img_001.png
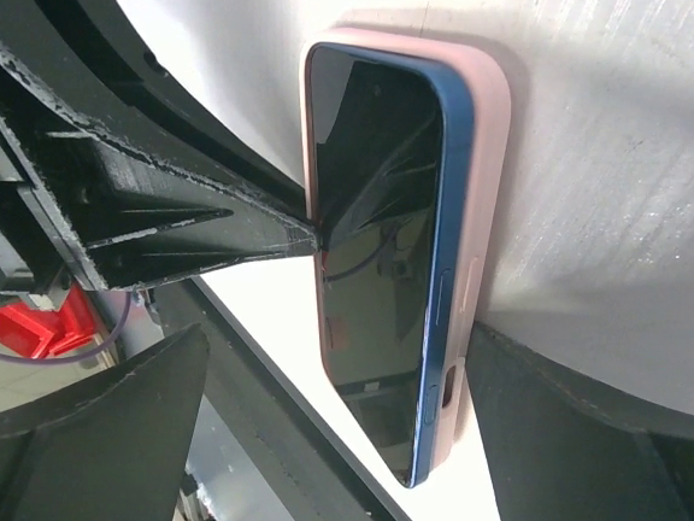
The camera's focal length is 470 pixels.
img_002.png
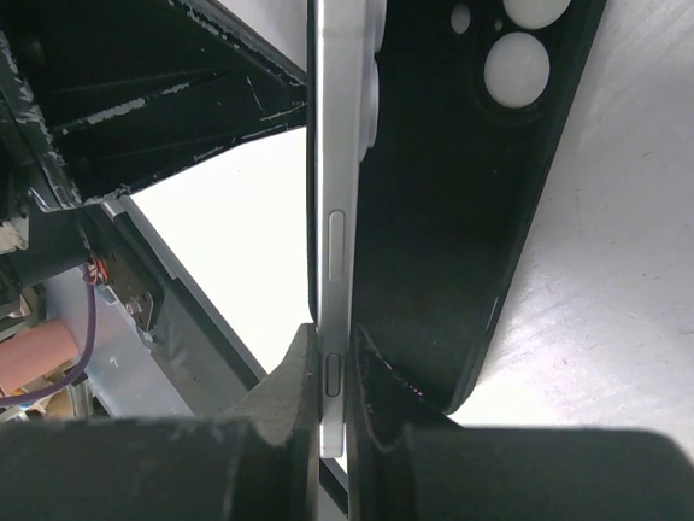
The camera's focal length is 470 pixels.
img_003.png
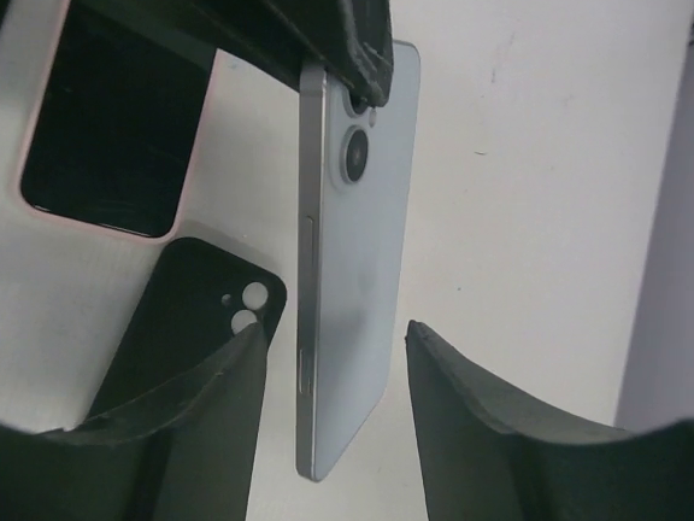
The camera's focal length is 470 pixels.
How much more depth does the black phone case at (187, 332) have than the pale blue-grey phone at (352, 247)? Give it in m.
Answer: 0.113 metres.
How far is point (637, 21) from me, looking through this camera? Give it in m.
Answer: 0.522 metres.
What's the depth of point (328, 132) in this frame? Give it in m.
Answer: 0.113 metres.
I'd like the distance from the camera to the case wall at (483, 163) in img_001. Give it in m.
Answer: 0.115 metres.
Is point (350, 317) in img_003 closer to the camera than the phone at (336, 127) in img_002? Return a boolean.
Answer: False
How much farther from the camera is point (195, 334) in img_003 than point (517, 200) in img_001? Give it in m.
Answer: 0.132 metres.
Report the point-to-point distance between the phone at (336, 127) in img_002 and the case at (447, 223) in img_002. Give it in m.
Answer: 0.074 metres.
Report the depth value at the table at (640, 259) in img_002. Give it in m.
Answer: 0.116 metres.
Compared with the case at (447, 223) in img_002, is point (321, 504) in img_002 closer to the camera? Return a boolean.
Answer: False
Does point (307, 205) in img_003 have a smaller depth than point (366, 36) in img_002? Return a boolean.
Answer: False
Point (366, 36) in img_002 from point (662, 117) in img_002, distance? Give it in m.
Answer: 0.070 metres.
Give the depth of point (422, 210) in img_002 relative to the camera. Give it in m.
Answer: 0.147 metres.
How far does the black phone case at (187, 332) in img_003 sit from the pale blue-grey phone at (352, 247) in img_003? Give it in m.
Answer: 0.150 metres.
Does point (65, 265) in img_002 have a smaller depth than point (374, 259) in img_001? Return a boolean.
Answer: False
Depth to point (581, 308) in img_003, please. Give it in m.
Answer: 0.463 metres.
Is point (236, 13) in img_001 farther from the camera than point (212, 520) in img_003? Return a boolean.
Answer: True
